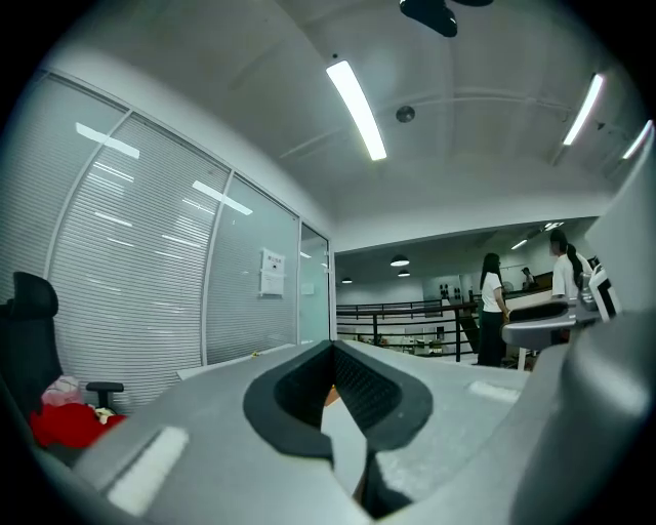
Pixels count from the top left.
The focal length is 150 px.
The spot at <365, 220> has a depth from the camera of 272 centimeters.
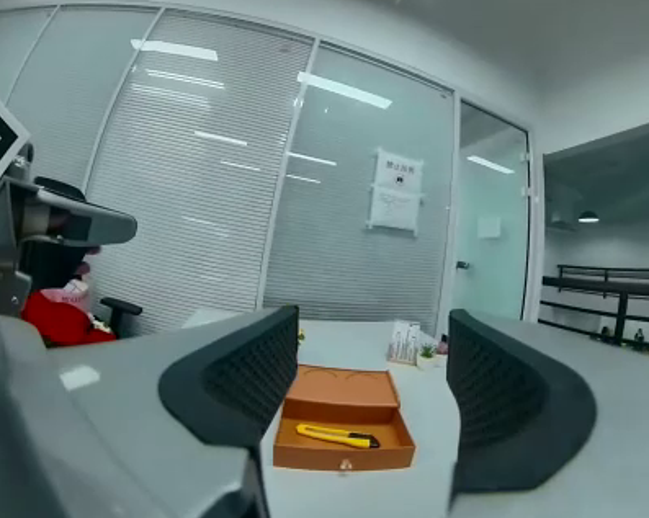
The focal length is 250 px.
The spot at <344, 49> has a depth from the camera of 117 centimeters.
